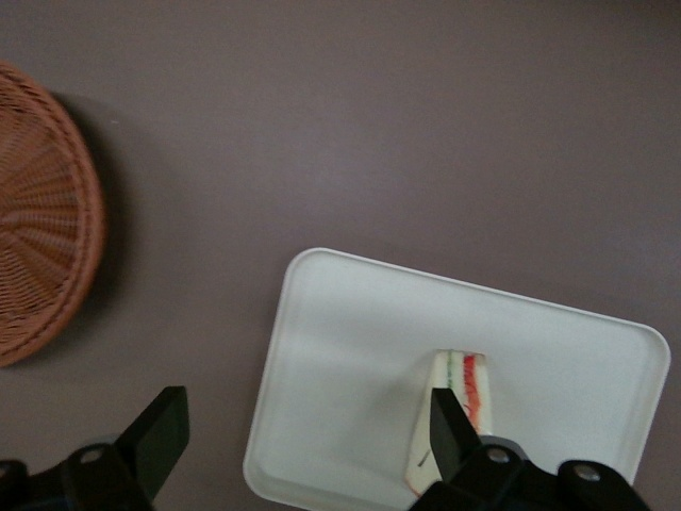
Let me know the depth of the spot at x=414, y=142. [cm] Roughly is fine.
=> ~40 cm.
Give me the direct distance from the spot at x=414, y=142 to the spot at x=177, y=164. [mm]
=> ~237 mm.
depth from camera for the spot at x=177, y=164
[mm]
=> ~413 mm.
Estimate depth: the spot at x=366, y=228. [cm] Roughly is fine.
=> ~41 cm.
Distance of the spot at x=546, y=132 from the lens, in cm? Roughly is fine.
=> ~39 cm.
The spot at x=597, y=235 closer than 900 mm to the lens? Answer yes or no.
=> Yes.
